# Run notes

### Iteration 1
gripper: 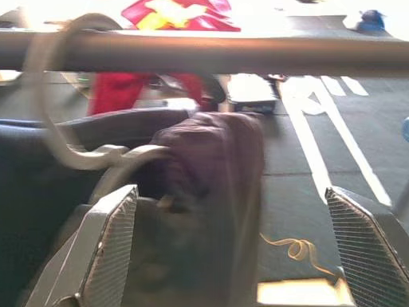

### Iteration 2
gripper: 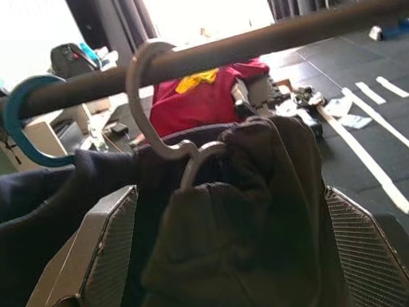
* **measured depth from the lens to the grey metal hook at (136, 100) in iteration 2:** 7.2 inches
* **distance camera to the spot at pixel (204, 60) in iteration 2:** 8.0 inches
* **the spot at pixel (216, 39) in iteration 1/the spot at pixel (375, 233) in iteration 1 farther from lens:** the spot at pixel (216, 39) in iteration 1
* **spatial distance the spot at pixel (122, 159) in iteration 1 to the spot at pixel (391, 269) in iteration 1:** 4.1 inches
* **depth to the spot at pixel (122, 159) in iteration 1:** 5.4 inches
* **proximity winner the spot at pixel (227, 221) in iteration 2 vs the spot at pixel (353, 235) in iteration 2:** the spot at pixel (353, 235) in iteration 2
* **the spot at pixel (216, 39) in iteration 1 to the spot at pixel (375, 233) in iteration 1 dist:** 5.2 inches
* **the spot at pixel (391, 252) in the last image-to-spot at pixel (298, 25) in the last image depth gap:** 5.0 inches
